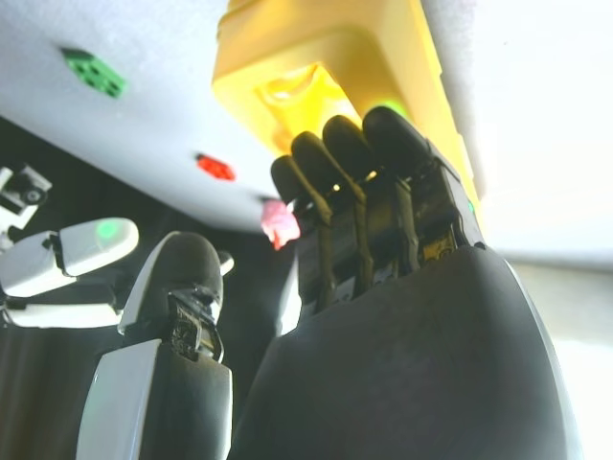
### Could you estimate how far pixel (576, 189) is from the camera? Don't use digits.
twenty-two centimetres

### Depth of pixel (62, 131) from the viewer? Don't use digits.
forty-five centimetres

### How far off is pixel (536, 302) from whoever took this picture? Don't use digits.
thirty-five centimetres

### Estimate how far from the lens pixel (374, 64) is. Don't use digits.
eleven centimetres

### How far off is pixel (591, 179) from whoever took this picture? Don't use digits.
twenty-one centimetres

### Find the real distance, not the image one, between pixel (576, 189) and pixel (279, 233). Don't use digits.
thirty-two centimetres

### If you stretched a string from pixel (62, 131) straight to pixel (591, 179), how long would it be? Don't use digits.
sixty-three centimetres

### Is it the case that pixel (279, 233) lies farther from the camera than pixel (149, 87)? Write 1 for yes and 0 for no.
1

